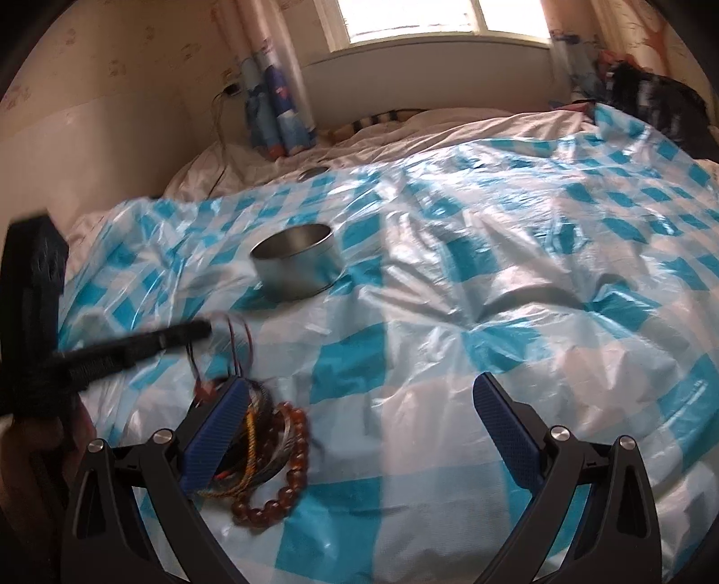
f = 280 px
depth reading for pixel <460, 174>: 45 centimeters.
pixel <285, 139> distance from lens: 85 centimeters.
pixel <262, 130> depth from viewpoint: 82 centimeters.
camera distance difference pixel <177, 273> vs pixel <348, 438>: 24 centimeters.
distance camera to pixel <240, 185>: 81 centimeters.
pixel <215, 444> camera depth: 7 centimeters.
range pixel <262, 130> to pixel <215, 444>: 104 centimeters.
estimated 3D distance, pixel <348, 438> to pixel <240, 185>: 91 centimeters.
